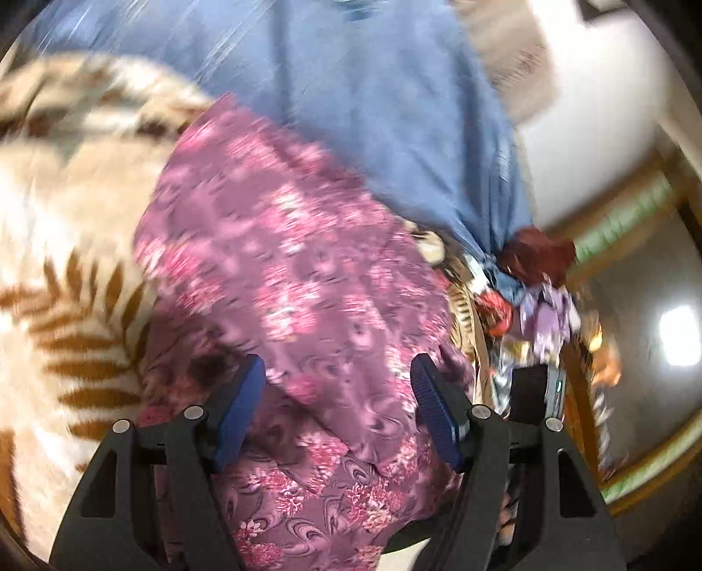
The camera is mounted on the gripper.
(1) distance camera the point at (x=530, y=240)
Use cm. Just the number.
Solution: 78
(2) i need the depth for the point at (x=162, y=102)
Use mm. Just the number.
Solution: 183
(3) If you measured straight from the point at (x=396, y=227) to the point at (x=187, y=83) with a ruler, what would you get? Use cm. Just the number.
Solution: 43
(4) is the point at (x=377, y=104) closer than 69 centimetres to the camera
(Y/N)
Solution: Y
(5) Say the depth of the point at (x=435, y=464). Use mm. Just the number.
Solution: 285
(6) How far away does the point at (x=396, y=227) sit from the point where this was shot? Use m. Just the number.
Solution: 0.50
